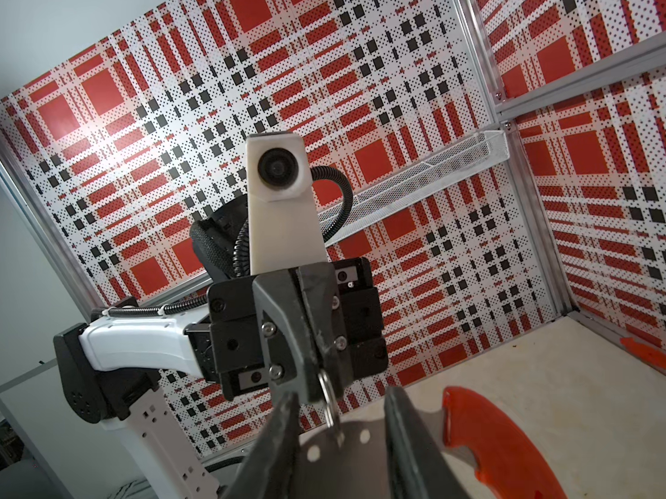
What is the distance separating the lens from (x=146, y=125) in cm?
68.1

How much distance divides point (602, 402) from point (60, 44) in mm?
1220

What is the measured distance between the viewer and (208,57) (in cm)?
64.9

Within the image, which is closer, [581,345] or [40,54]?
[581,345]

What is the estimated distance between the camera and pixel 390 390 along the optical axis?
9.4 centimetres

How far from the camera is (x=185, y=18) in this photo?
2.081 ft

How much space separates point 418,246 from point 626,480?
474 millimetres

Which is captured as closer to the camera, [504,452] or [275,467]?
[275,467]

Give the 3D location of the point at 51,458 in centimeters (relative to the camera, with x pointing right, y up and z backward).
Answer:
(-80.1, -55.5, -90.6)

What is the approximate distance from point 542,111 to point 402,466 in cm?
67.0

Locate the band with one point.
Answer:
[344, 463]

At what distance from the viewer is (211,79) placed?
657 mm

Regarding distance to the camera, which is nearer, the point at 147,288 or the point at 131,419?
the point at 131,419

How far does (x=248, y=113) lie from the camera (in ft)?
2.200

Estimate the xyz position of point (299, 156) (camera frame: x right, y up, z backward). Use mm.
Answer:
(-18, 49, -168)

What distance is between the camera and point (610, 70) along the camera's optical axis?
0.367m

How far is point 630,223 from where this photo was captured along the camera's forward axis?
1.572 ft

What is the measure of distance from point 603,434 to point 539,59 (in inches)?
22.15
